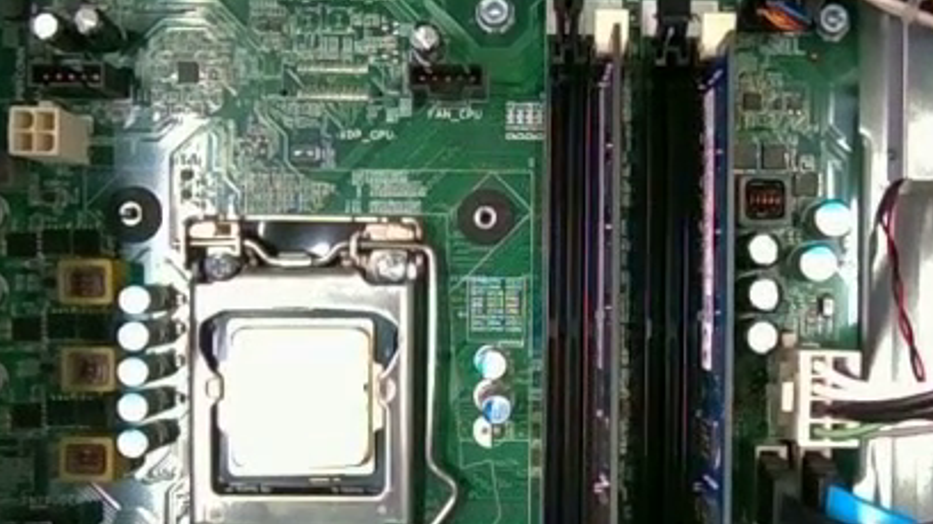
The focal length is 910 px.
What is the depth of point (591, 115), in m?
0.191
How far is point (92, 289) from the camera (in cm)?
18.9
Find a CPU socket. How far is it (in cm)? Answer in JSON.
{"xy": [302, 392], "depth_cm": 18.9}
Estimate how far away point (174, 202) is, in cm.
19.2
